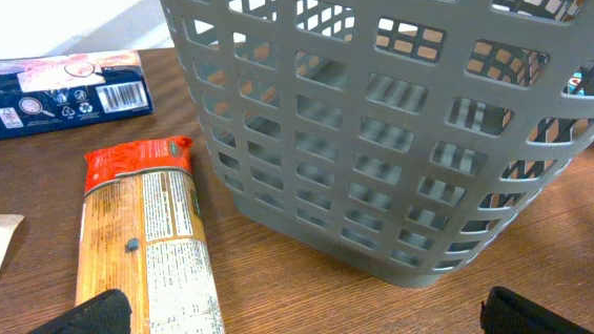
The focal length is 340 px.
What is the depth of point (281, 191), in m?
0.239
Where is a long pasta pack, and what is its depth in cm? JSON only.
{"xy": [149, 272], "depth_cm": 22.3}
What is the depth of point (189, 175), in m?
0.307
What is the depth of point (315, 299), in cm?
25.1
